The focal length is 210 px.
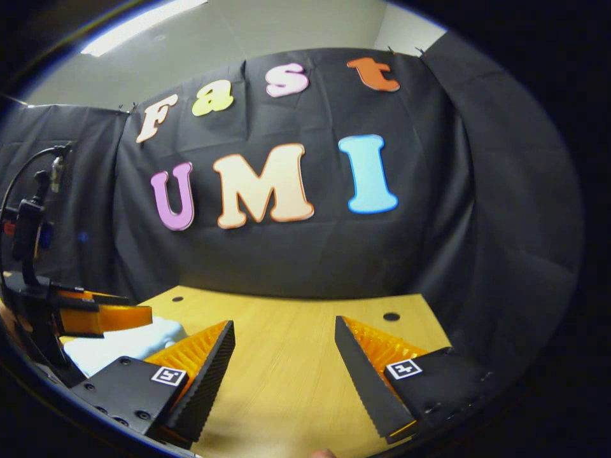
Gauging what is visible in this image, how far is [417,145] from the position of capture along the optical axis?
0.61 meters

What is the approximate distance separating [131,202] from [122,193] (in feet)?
0.41

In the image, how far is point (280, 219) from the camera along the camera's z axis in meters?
0.70

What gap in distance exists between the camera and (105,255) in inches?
27.20

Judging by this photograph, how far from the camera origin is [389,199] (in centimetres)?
65.2

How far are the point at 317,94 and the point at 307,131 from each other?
0.696 ft

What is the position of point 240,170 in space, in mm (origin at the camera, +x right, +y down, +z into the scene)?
(-233, -249, 697)

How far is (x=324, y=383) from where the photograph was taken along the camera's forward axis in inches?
12.22

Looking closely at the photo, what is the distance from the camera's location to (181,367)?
0.07 meters

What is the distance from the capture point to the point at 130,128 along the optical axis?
0.75 meters

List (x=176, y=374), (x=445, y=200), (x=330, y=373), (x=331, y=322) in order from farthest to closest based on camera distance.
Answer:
(x=445, y=200) > (x=331, y=322) > (x=330, y=373) > (x=176, y=374)

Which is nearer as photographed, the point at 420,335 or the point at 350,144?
the point at 420,335

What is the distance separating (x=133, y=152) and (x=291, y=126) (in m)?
0.89

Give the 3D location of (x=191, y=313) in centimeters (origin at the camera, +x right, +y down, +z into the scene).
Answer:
(-40.4, 34.8, 59.3)

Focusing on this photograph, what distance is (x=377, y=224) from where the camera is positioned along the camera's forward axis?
66.5 cm

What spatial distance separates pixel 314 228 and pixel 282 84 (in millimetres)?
709

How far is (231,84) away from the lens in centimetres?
68.0

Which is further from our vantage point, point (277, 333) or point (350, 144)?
point (350, 144)

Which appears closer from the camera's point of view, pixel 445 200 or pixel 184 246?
pixel 445 200

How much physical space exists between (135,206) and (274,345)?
97.8cm

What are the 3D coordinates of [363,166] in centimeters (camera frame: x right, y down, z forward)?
(20.2, -24.0, 65.4)

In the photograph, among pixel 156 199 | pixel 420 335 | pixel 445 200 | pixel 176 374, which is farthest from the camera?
pixel 156 199

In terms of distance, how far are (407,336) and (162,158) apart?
121.3 cm
